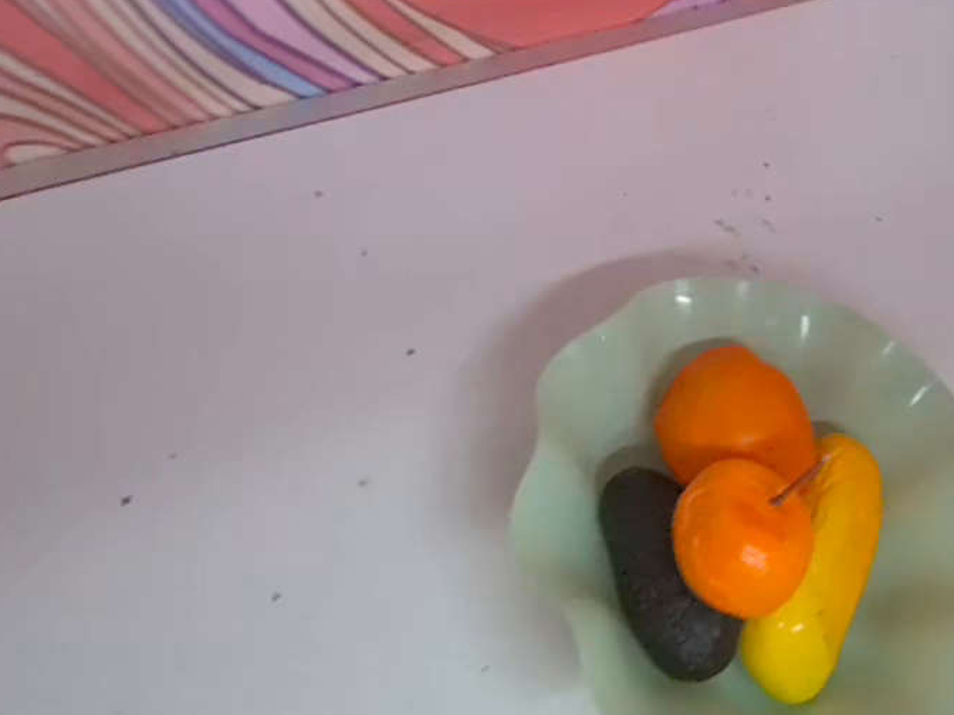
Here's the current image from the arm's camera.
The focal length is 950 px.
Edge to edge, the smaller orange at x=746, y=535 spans 0.055m.
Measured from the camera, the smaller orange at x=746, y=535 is 0.377m away.
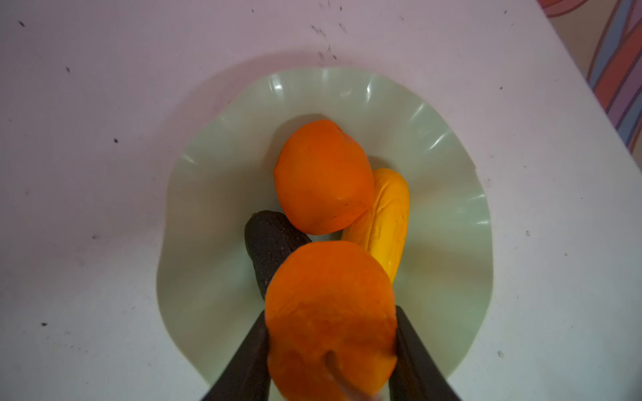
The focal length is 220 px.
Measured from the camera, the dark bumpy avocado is 0.155m away.
